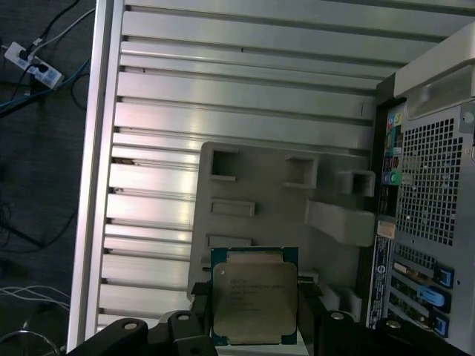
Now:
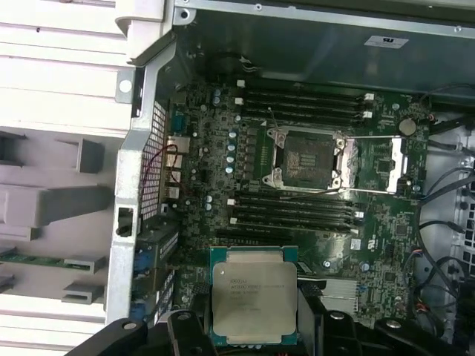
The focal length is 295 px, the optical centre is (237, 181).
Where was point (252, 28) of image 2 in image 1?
out of view
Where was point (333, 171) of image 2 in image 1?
out of view
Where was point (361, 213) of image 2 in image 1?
out of view
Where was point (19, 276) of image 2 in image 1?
hidden
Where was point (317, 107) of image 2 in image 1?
out of view
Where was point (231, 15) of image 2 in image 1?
out of view
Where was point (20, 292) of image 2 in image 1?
hidden
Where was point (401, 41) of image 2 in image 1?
out of view
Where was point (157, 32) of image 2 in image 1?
out of view
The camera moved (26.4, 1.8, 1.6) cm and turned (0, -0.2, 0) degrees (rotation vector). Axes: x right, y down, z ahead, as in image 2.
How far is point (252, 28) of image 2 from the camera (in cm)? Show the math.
Match in image 1: out of view, so can't triangulate
Depth ≈ 22.9 cm
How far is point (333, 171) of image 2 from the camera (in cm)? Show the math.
Match in image 1: out of view, so can't triangulate
Depth ≈ 35.1 cm
